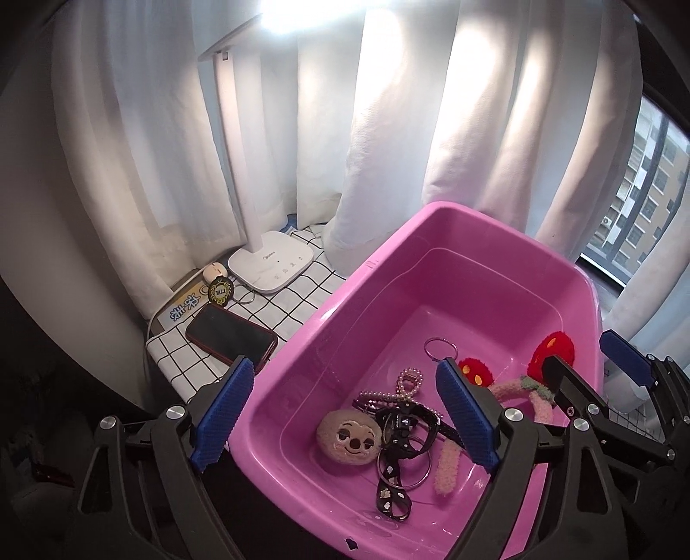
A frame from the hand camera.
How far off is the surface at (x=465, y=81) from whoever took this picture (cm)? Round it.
About 20cm.
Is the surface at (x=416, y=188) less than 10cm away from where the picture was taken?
No.
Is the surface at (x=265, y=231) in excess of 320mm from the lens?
Yes.
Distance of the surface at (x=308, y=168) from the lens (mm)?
About 446mm.
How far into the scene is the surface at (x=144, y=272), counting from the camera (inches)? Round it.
About 14in.
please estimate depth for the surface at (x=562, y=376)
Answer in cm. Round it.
About 10cm.
